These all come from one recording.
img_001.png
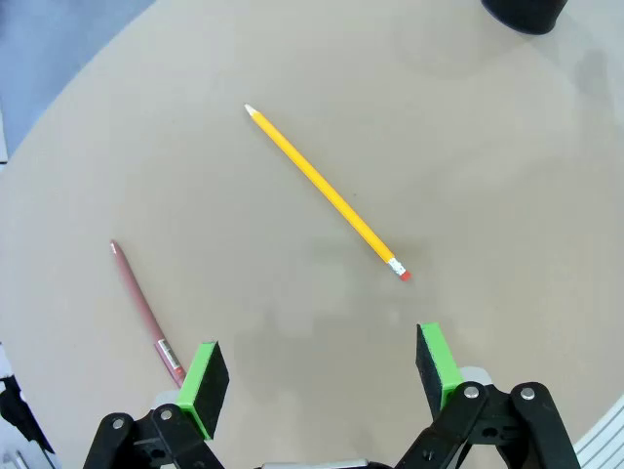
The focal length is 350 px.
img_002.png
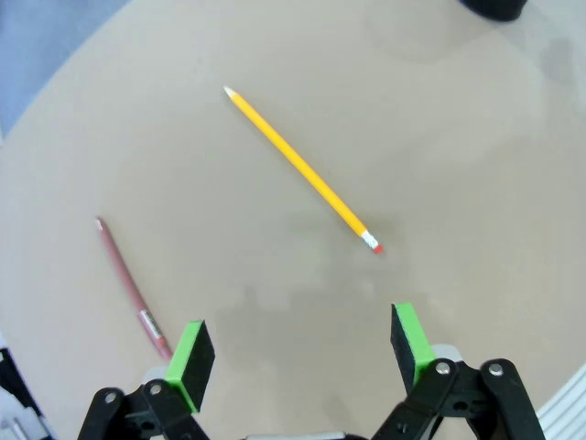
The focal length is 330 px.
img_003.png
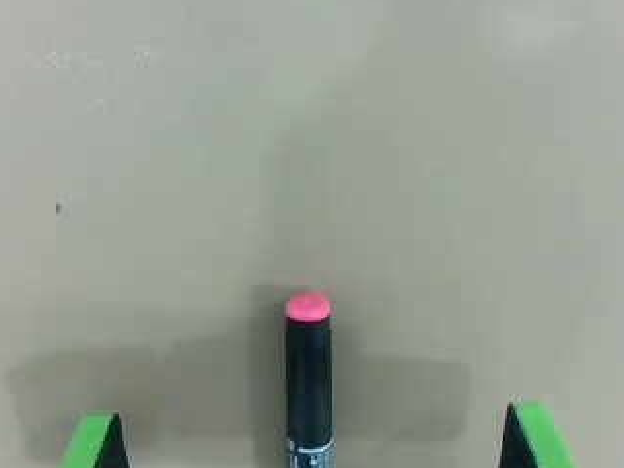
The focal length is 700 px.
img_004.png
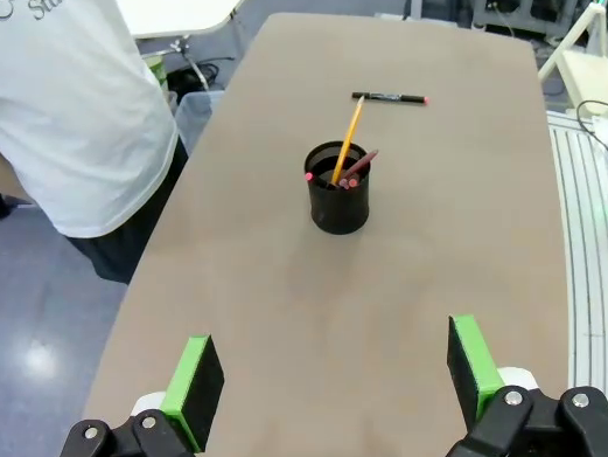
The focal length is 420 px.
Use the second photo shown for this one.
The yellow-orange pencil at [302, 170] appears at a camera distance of 24.8 centimeters.
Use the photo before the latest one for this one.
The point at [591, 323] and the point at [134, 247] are 10.3 centimeters apart.
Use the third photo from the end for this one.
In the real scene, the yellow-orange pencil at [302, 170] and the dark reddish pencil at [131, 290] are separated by 18.0 centimeters, point to point.
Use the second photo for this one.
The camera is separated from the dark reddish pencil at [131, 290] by 26.5 centimeters.
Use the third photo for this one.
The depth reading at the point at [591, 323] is 15.4 centimeters.
